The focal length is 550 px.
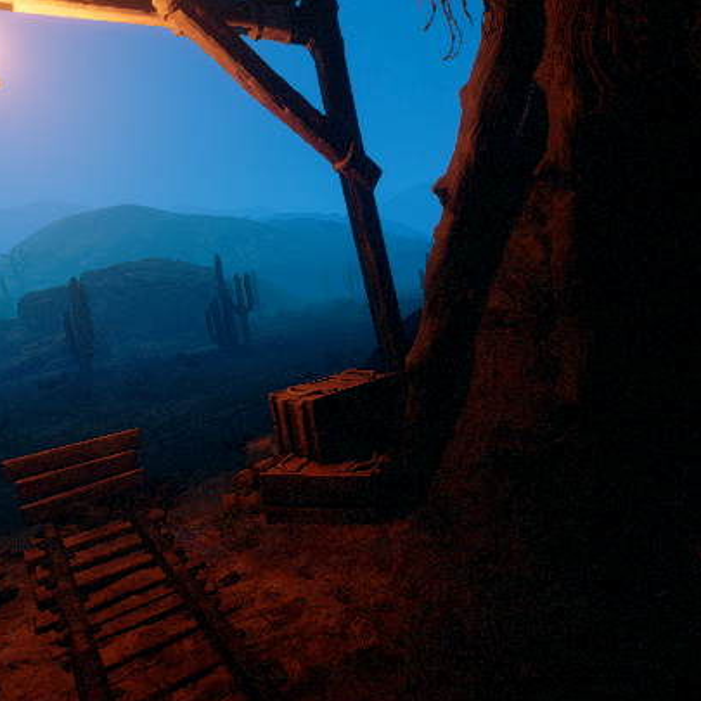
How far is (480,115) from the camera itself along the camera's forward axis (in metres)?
3.63

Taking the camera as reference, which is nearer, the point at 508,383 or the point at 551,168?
the point at 551,168

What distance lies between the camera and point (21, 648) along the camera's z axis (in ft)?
11.9

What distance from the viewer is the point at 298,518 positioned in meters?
4.83

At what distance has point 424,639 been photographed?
10.4 feet

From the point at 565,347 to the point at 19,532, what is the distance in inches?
264

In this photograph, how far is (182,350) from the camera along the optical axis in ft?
83.4

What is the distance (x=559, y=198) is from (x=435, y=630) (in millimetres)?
2594

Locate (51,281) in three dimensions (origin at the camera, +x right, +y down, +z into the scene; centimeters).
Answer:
(-4135, -940, 7888)

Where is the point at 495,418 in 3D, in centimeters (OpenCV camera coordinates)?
(111, 52, 414)

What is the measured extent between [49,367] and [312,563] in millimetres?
23330

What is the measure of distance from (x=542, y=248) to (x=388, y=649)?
2.67m

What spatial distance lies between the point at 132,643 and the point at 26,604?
139 centimetres

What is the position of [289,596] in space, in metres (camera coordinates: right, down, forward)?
(-0.41, 1.70, 3.77)

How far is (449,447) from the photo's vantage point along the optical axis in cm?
479

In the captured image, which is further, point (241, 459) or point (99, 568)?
point (241, 459)

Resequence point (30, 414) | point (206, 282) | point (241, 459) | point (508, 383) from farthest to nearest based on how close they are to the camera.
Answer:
point (206, 282) > point (30, 414) > point (241, 459) > point (508, 383)

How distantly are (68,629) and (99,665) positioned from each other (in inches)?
22.0

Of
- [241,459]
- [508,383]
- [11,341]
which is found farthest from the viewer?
[11,341]

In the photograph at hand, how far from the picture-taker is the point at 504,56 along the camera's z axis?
3446mm

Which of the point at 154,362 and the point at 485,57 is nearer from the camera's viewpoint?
the point at 485,57

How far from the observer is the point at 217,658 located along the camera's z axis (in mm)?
3200

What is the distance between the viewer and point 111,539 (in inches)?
203
